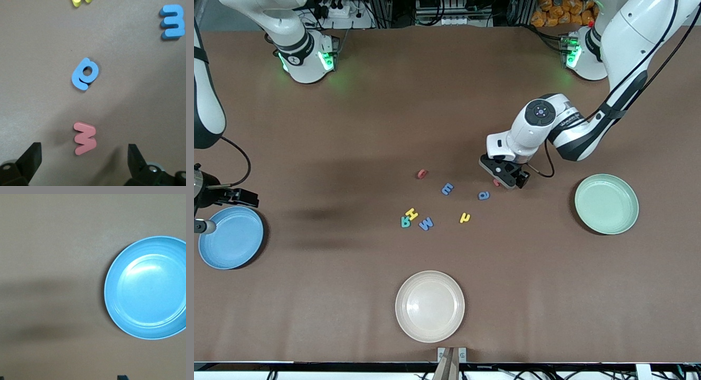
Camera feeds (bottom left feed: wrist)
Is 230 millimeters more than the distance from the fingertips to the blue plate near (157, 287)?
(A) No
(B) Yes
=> A
